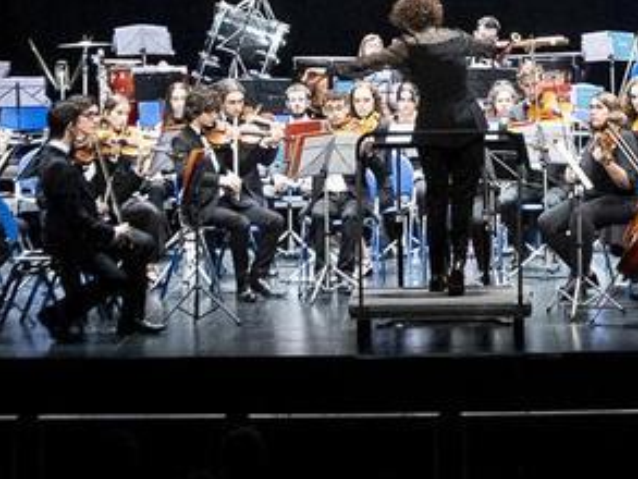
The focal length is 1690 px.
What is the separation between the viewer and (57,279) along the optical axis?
927cm

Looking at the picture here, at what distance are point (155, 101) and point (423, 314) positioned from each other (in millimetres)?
4244

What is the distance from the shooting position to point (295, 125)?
978cm

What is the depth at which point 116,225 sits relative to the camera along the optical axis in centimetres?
880

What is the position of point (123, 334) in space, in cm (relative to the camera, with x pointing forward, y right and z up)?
(849, -96, -47)

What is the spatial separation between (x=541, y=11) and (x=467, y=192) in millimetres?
6893

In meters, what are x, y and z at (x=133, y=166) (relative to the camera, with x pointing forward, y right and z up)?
(9.79, -1.05, 0.42)

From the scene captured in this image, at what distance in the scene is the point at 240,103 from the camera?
10.1m

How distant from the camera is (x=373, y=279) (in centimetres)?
1063

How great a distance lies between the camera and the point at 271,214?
33.6 ft

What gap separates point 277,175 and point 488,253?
7.52ft

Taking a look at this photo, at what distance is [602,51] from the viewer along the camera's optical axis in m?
12.3

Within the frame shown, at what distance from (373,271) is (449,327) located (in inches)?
113

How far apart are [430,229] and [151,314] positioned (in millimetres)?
1785

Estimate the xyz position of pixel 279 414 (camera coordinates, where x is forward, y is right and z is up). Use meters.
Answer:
(7.39, -0.17, -0.76)

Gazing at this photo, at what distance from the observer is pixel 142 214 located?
895 centimetres

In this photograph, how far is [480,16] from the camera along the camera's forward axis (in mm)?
14943
